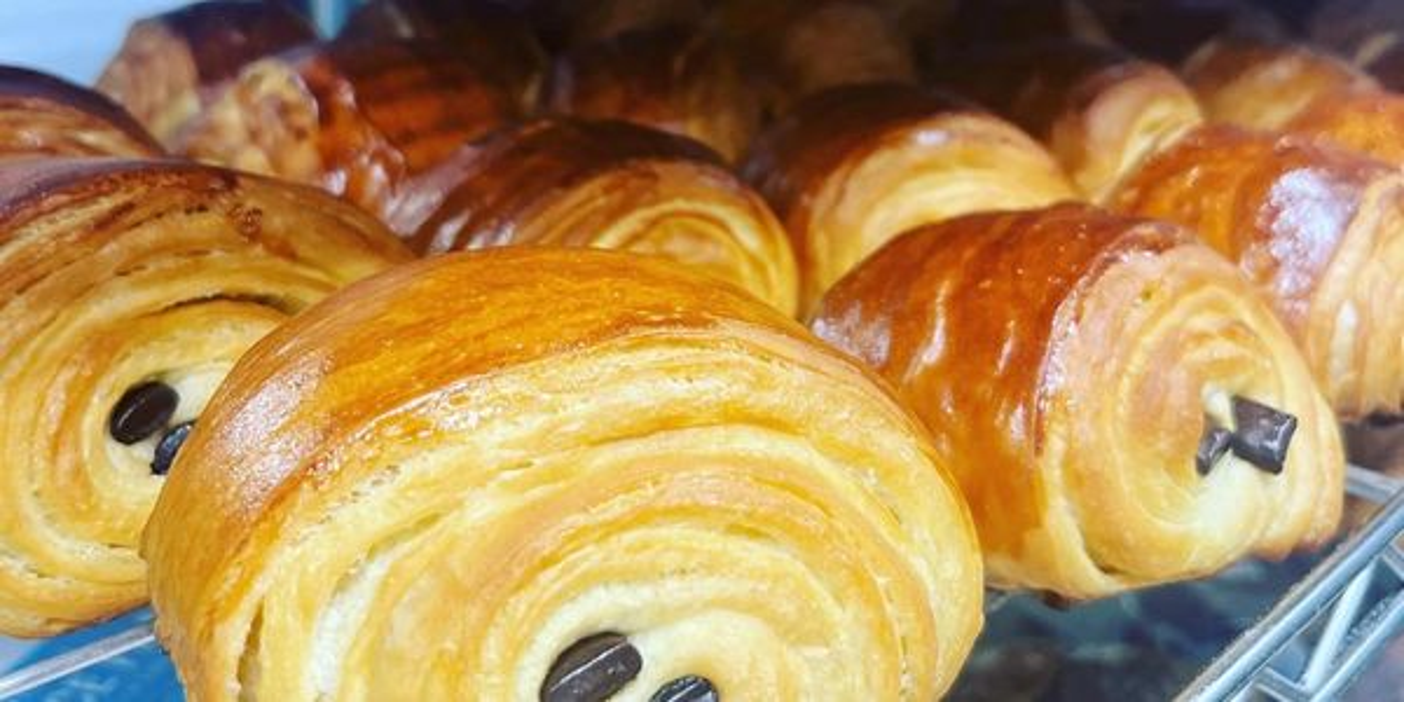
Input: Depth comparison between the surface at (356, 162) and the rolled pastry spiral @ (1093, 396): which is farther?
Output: the surface at (356, 162)
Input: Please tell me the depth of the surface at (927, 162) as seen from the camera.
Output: ~44.1 centimeters
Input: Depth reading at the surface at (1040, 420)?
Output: ~34.8 centimeters
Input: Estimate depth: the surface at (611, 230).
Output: ~39.2 centimeters
